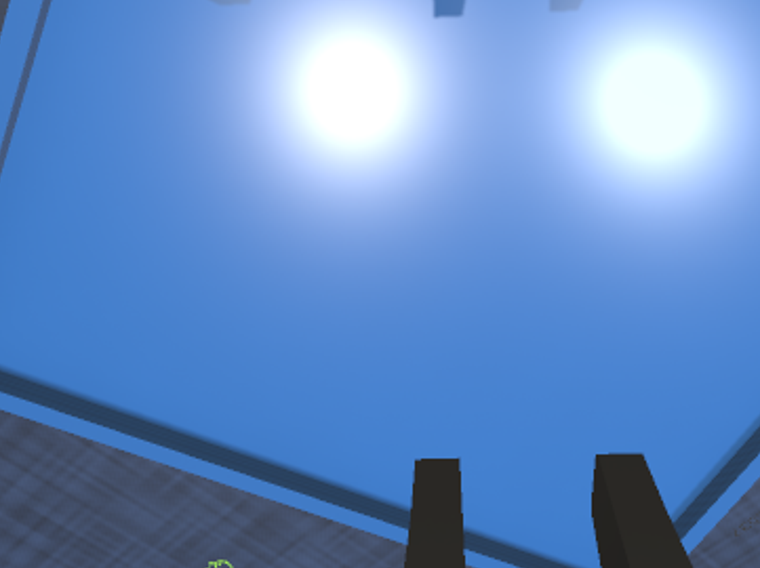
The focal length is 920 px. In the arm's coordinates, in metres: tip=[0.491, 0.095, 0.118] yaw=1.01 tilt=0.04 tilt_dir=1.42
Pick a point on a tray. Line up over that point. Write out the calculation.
Tray: pixel (495, 150)
Where the gripper would land: (468, 157)
Gap right in the picture ≈ 0.007 m
Gap up in the picture ≈ 0.001 m
Picture right, in the arm's axes = (cos(yaw), sin(yaw)) = (cos(1.01), sin(1.01)) = (0.532, 0.847)
Picture up, in the arm's axes = (-sin(yaw), cos(yaw)) = (-0.847, 0.532)
Move = gap right · picture right + gap up · picture up = 0.007 · (0.532, 0.847) + 0.001 · (-0.847, 0.532) = (0.003, 0.006) m
Target = tip + move = (0.491, 0.095) + (0.003, 0.006) = (0.494, 0.101) m
Distance to move = √(0.003² + 0.006²) = 0.007 m
Lined up before moving (within 0.02 m)? 0.007 < 0.02, so yes
